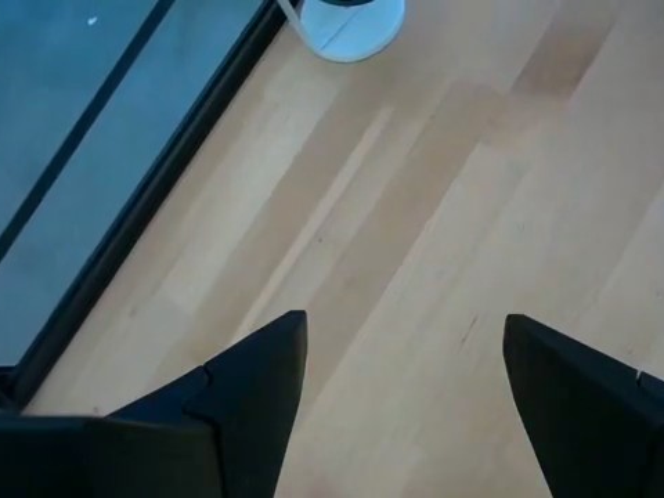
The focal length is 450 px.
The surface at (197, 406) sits 6.3 cm from the camera.
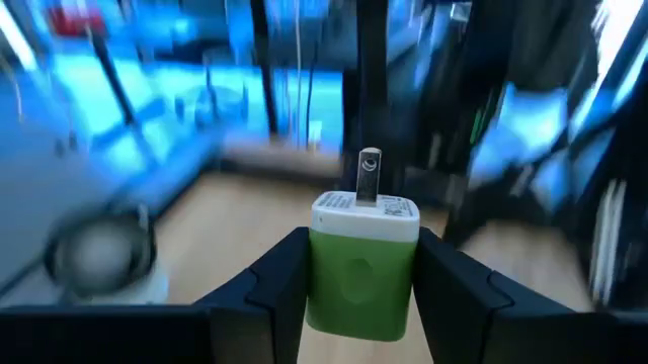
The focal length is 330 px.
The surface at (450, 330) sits 7.3 cm from the camera.
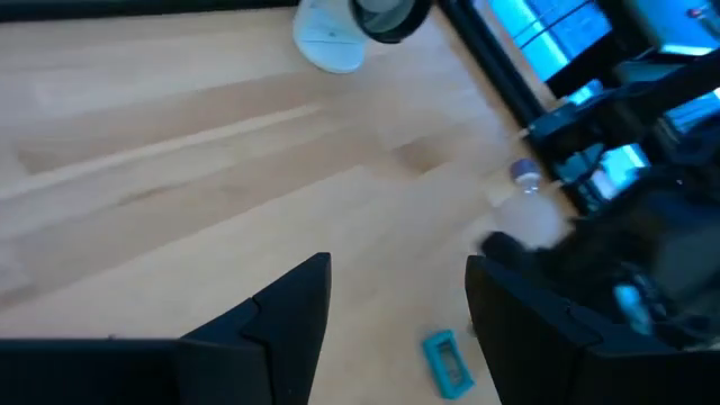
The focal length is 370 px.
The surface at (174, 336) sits 29.0 cm from the camera.
